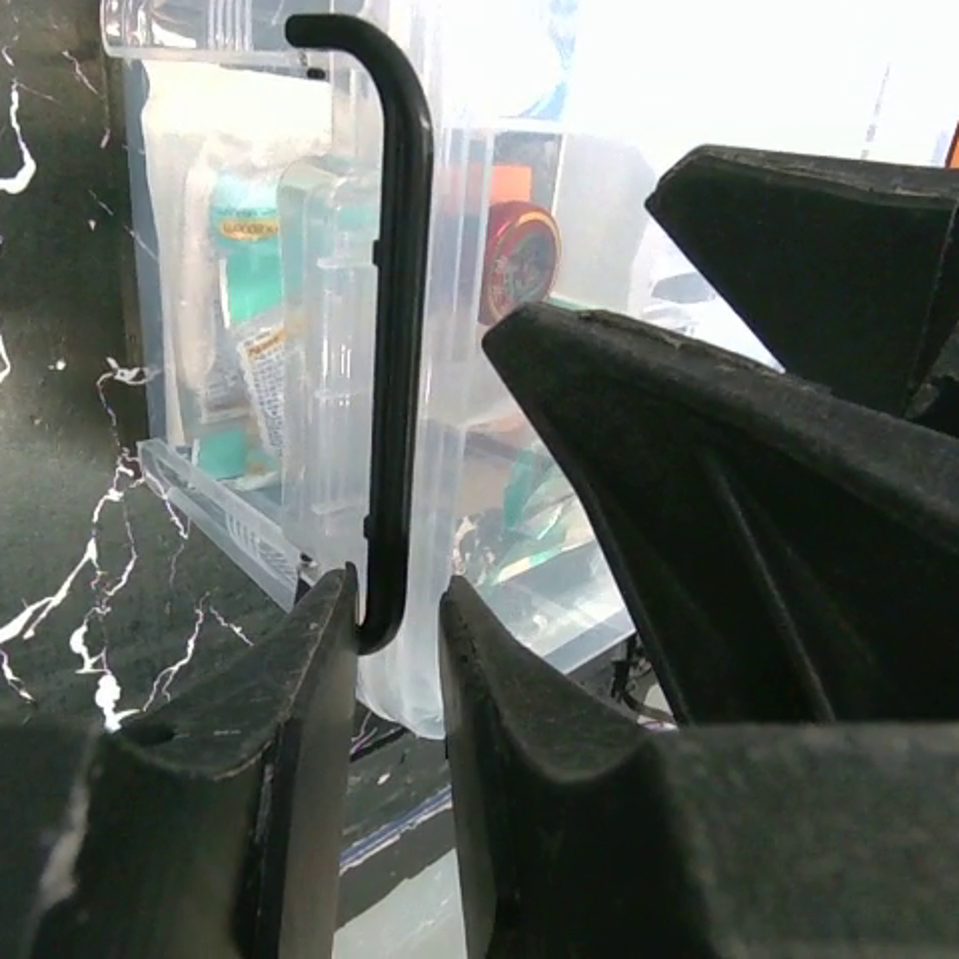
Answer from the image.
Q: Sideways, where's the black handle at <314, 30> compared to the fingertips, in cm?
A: 1.1 cm left
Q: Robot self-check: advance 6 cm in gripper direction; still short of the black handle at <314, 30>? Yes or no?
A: no
